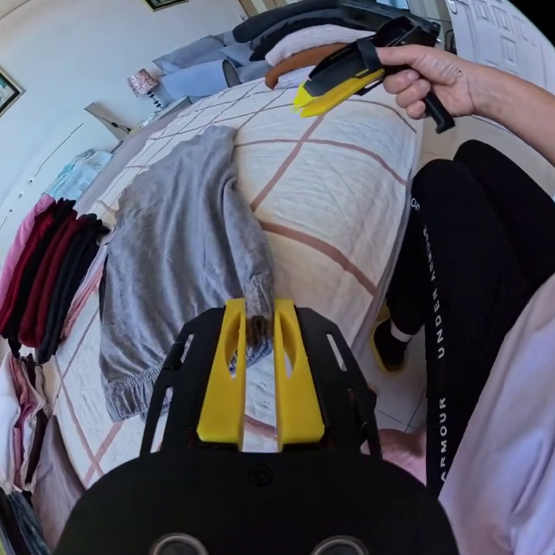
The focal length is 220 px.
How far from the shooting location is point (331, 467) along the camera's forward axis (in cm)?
4.3

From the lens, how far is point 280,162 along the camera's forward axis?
0.347 m

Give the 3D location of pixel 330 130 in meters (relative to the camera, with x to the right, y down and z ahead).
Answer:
(0.102, -0.271, 0.365)

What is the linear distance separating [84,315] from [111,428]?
0.901 ft

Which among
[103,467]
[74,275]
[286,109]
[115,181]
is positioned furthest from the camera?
[115,181]

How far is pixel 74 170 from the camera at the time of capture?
1.229m

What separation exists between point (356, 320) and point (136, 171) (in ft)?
2.941

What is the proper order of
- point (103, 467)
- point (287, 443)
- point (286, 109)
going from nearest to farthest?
point (287, 443)
point (103, 467)
point (286, 109)

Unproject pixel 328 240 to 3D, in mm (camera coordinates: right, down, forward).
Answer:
(59, -43, 257)

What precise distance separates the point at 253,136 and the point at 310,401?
510 millimetres

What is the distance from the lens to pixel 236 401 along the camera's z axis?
0.066 meters

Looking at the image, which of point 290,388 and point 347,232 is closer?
point 290,388

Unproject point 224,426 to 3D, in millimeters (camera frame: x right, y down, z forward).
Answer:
(-16, 46, 57)

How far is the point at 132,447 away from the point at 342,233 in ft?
1.202

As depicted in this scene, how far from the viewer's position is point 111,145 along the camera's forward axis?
161.9 centimetres

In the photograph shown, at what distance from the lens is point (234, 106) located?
26.17 inches

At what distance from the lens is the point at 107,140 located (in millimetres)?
1578

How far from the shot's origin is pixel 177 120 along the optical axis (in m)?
0.924

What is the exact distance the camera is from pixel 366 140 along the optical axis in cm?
33.9

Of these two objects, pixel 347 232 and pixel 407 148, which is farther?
pixel 407 148

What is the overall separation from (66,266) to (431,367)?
0.665 metres

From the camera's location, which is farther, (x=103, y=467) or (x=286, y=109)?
(x=286, y=109)

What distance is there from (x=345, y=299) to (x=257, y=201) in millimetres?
180
